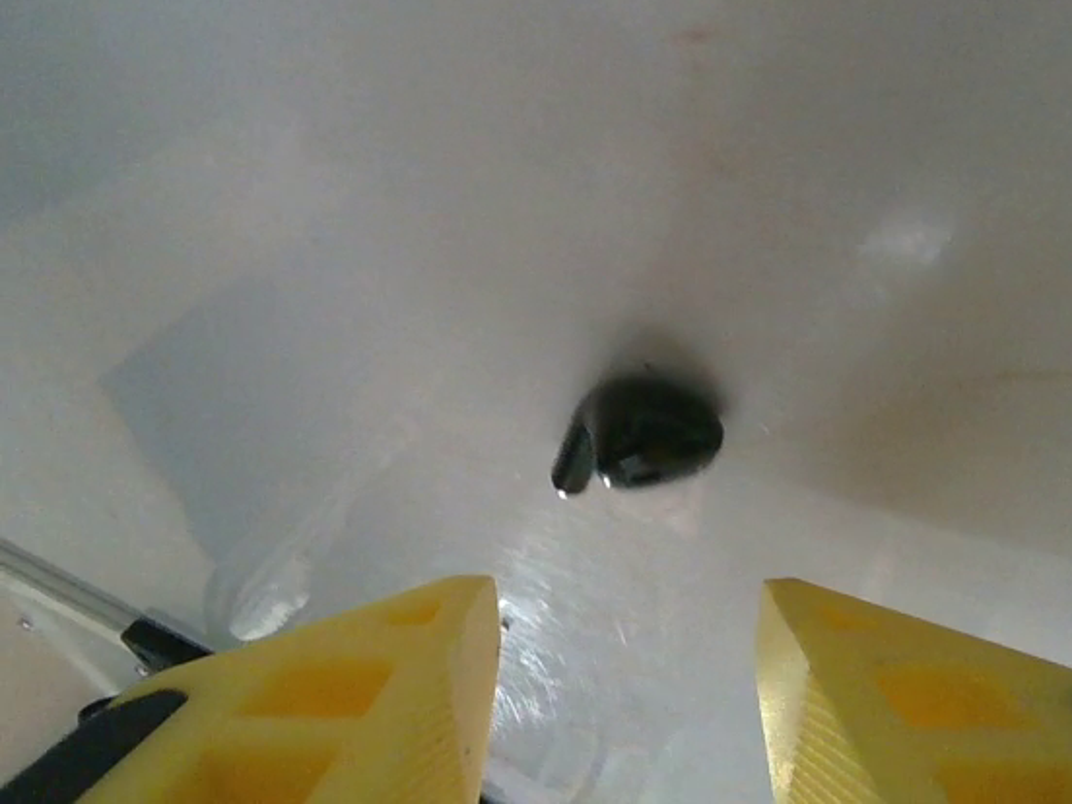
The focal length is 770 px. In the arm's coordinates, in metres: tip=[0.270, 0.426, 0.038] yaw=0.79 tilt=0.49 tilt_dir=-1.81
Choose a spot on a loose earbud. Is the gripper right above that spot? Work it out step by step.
Loose earbud: at (641, 437)
Spot straight below the gripper: (693, 481)
Offset right in the image ≈ -0.005 m
Offset up in the image ≈ 0.016 m
Image right, in the arm's axes = (cos(yaw), sin(yaw)) = (cos(0.79), sin(0.79)) = (0.704, 0.710)
Image up, in the arm's axes = (-sin(yaw), cos(yaw)) = (-0.710, 0.704)
Move = offset right × image right + offset up × image up = -0.005 × (0.704, 0.710) + 0.016 × (-0.710, 0.704) = (-0.015, 0.008) m
Goal = tip + move = (0.270, 0.426) + (-0.015, 0.008) = (0.255, 0.434) m
Length of the move = √((-0.015)² + 0.008²) = 0.017 m
Lined up (within 0.02 m)? 0.017 < 0.02, so yes
